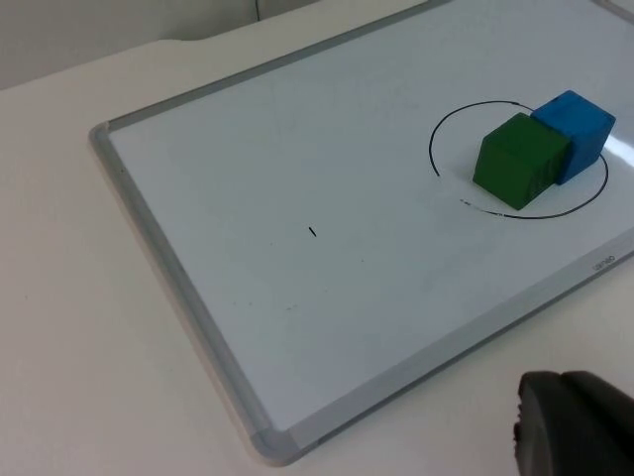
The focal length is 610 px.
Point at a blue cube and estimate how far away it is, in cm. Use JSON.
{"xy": [571, 114], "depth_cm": 50.8}
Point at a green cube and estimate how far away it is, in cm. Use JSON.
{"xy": [522, 154], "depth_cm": 48.4}
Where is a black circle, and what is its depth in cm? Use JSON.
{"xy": [482, 103], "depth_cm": 60.3}
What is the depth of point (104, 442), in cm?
39.9
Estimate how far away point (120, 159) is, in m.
0.575
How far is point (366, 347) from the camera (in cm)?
43.5
